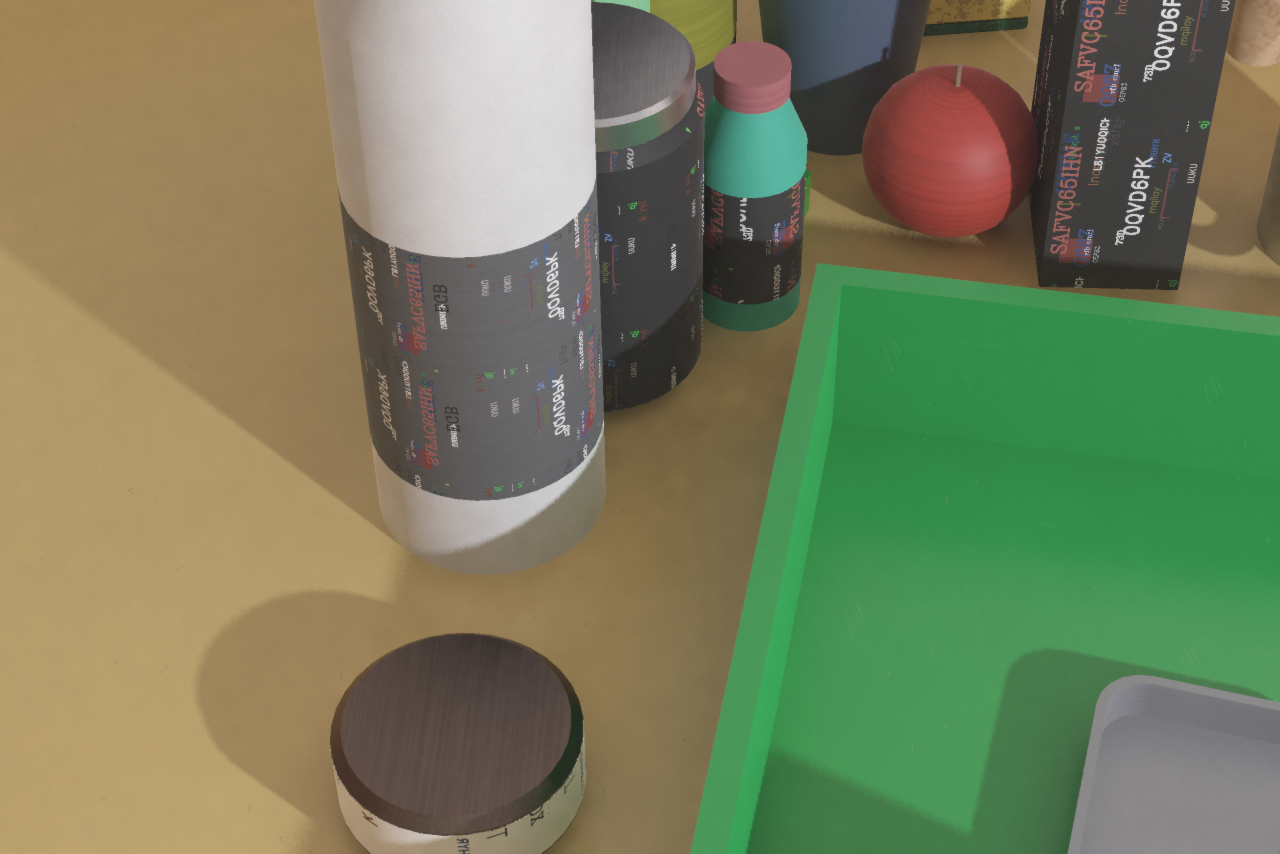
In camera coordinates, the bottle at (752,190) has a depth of 910 millimeters.
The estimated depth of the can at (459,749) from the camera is 764 millimeters.
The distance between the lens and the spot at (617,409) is 920 millimeters.
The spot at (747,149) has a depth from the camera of 900 millimeters.
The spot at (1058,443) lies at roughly 903 millimeters from the camera.
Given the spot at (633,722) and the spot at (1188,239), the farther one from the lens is the spot at (1188,239).
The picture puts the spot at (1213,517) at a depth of 879 millimeters.
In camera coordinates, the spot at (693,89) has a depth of 852 millimeters.
